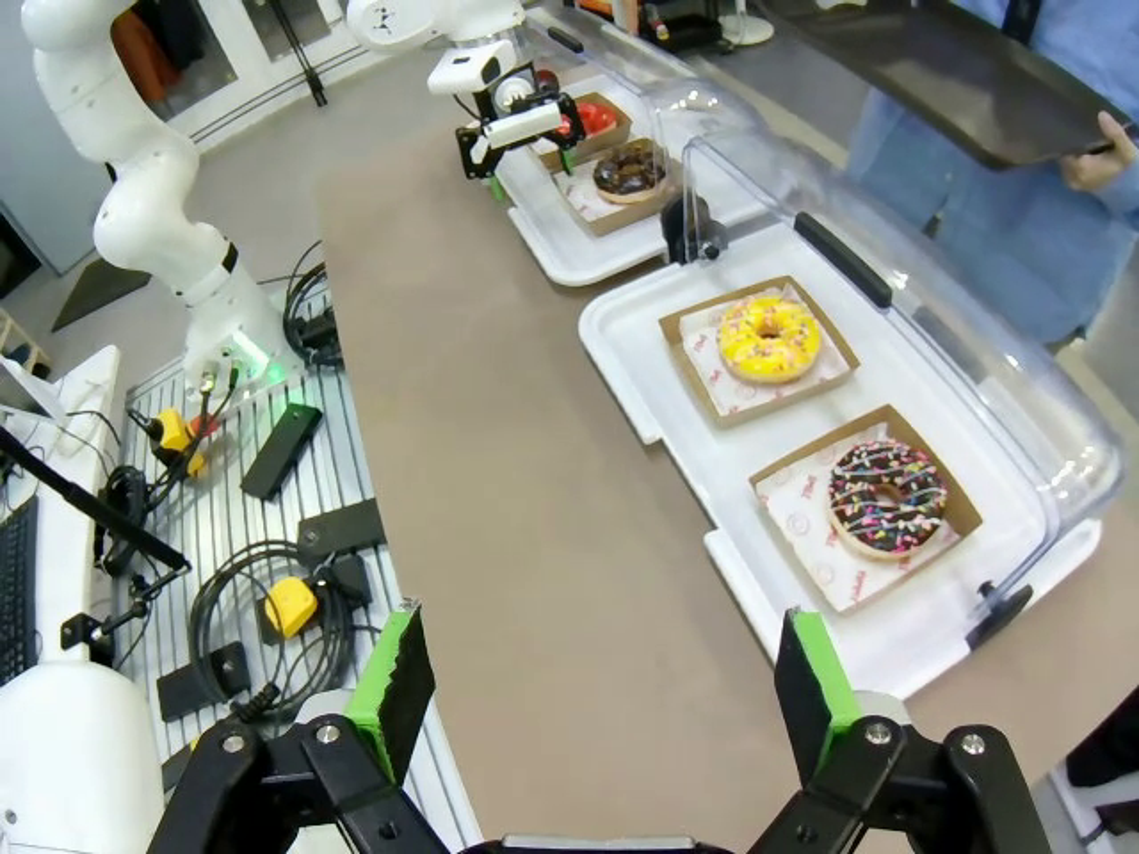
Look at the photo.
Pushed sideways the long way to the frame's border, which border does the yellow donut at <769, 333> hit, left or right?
Left.
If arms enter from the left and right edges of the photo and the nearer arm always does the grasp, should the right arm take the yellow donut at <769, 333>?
Yes.
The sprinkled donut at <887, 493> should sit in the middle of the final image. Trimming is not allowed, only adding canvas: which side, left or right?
Right.
